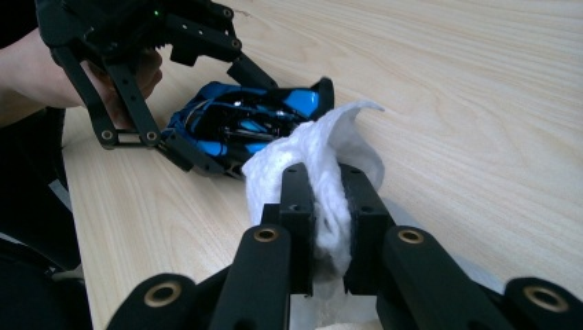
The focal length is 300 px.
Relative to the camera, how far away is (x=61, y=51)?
0.158 m

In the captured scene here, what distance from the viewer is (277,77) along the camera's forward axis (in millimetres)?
266

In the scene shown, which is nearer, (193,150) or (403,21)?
(193,150)

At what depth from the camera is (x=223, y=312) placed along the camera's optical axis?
4.7 centimetres

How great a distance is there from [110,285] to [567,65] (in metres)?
0.309

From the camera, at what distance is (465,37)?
8.51 inches

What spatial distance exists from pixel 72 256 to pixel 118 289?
0.351m

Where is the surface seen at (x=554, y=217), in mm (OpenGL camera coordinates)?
(116, -23, -131)

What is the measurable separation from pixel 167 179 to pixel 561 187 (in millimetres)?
242

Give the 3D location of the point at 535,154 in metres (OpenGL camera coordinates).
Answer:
(0.123, 0.005, -0.149)

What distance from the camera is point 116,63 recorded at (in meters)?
0.171

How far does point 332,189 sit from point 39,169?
46.0 cm

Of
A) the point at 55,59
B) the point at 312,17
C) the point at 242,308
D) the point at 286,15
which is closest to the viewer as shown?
the point at 242,308

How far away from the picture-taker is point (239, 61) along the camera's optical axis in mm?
207

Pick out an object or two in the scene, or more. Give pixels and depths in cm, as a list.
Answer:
- wipe (323, 158): 9.5 cm
- car (248, 124): 18.8 cm

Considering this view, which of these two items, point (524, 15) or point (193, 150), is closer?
point (193, 150)

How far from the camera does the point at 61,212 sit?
42.3 centimetres

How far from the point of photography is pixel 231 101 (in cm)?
19.9
